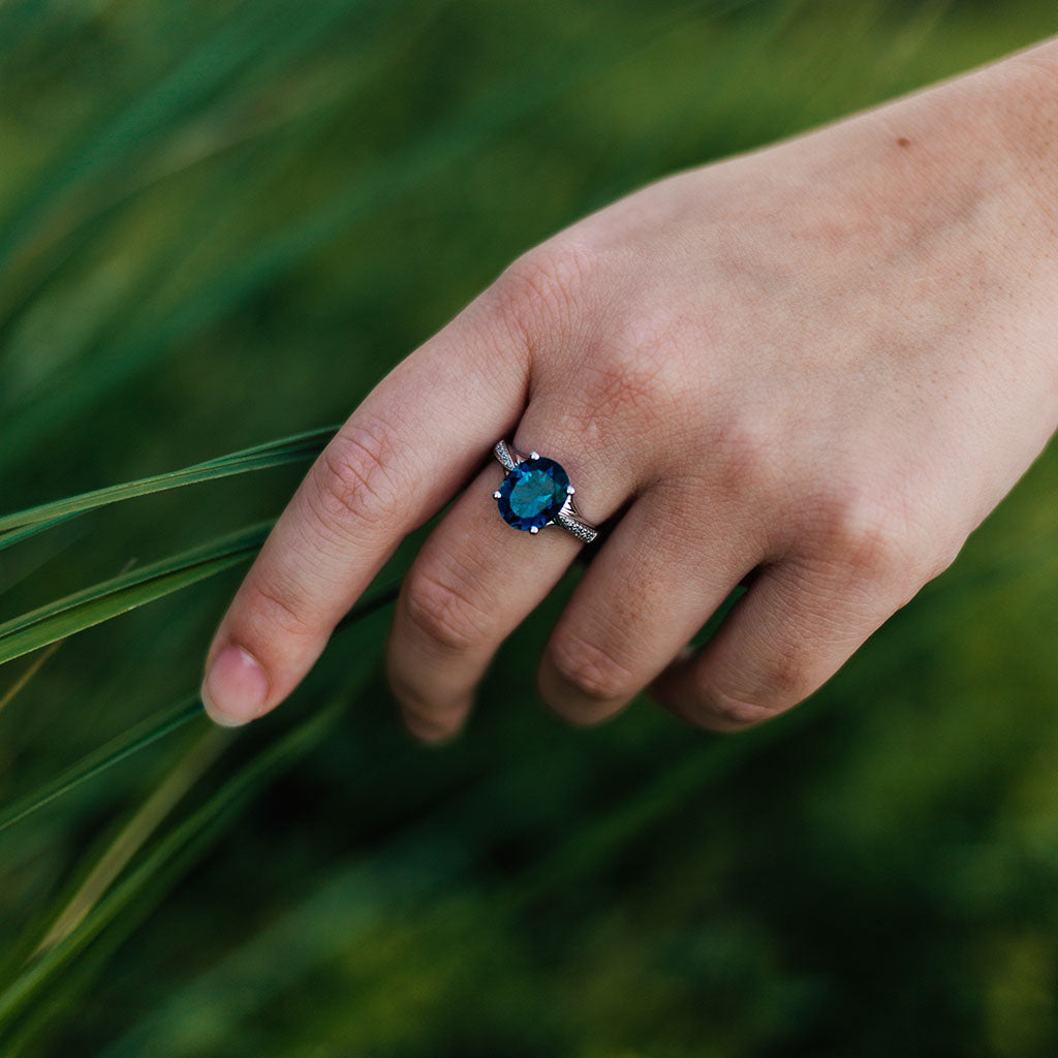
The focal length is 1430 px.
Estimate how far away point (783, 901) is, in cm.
27.9
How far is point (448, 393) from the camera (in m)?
0.22
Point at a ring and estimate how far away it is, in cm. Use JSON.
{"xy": [537, 494], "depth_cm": 21.6}
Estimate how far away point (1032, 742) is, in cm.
29.0
